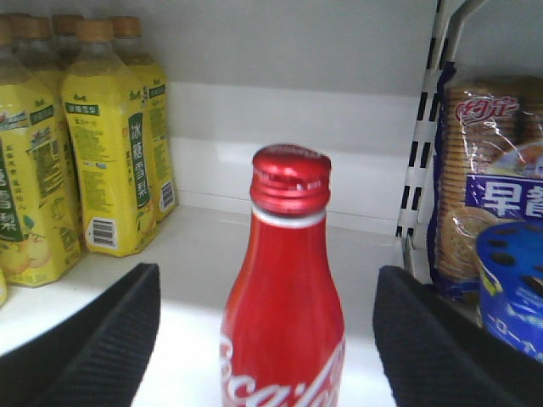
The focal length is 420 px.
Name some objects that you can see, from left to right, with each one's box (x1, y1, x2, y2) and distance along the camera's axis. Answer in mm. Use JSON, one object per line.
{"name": "yellow bottle", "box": [0, 20, 81, 287], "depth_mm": 354}
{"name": "yellow bottle", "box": [0, 270, 8, 306], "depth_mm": 344}
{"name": "yellow bottle", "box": [15, 17, 82, 238], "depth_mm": 387}
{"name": "yellow bottle", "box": [52, 14, 83, 70], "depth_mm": 434}
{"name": "yellow bottle", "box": [62, 20, 156, 256], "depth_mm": 355}
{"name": "yellow bottle", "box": [111, 16, 176, 221], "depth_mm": 423}
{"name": "red bottle", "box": [221, 144, 344, 407], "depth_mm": 148}
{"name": "blue canister", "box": [477, 221, 543, 362], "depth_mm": 233}

